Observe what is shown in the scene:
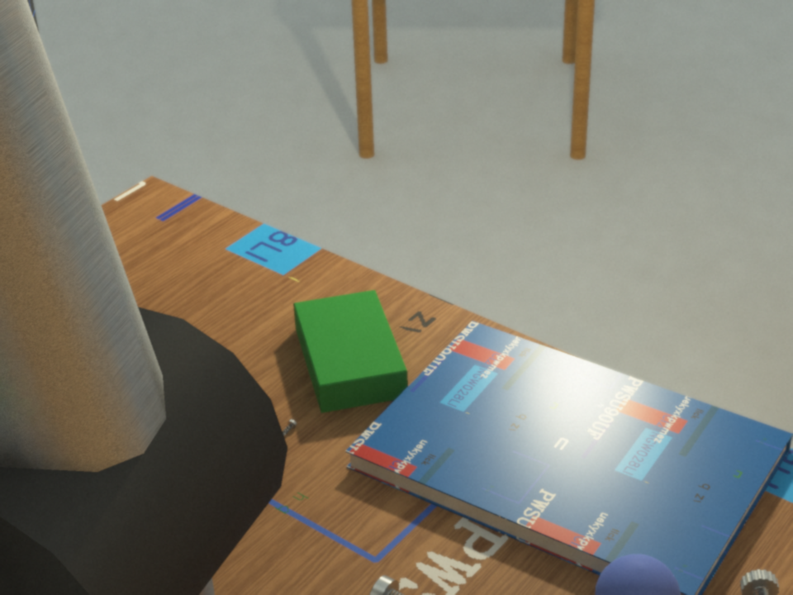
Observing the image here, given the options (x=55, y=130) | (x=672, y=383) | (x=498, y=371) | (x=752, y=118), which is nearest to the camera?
(x=55, y=130)

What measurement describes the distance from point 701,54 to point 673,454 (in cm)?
214.8

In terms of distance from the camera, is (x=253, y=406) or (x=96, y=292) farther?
(x=253, y=406)

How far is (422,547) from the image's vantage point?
765 mm

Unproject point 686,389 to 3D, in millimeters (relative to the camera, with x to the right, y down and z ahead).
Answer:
(408, 130, 1966)

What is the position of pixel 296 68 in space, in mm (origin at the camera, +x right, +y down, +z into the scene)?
(-201, -463, 2817)

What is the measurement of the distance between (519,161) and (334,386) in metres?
1.690

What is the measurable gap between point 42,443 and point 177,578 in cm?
7.2

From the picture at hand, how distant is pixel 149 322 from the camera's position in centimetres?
55.2

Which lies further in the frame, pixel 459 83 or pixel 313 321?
pixel 459 83

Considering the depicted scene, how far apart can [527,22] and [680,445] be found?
2.258 metres

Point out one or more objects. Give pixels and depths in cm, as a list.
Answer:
- box (349, 350): 87.2 cm

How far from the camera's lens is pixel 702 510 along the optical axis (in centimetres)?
76.4

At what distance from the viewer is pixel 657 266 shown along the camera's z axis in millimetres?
2214

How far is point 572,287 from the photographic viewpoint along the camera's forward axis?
2175 millimetres

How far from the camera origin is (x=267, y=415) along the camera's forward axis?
0.555 metres

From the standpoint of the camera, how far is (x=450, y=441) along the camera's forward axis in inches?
32.08

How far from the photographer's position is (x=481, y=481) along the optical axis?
78.7cm
